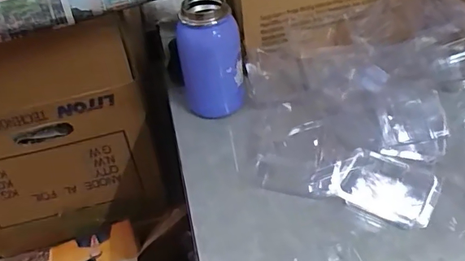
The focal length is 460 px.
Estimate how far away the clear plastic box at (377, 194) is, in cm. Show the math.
Edges: (333, 170), (435, 204)
Actual span ≈ 10.7 cm
Span in pixels = √((435 − 333)² + (204 − 170)²) = 108 px
Depth = focal length × actual span / span in pixels = 460 × 10.7 / 108 = 45.6 cm
